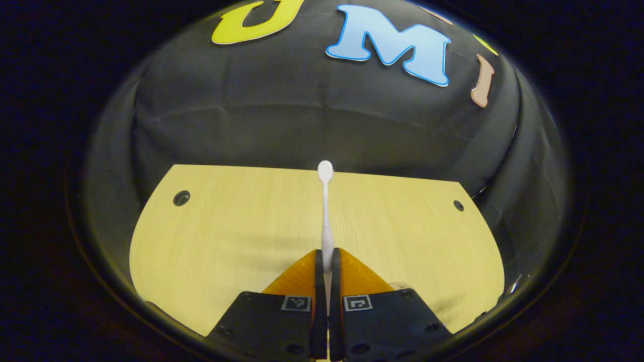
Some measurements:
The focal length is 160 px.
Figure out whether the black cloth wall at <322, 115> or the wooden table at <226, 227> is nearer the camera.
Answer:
the wooden table
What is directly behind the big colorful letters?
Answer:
The letters are on a black cloth backdrop.
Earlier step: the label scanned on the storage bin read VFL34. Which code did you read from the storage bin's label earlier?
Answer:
VFL34
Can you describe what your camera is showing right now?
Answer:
My gripper is holding a thin white item with a rounded end over a light wooden table, with a black cloth backdrop and colorful letters behind it.
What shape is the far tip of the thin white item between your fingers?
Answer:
It is a rounded oval.
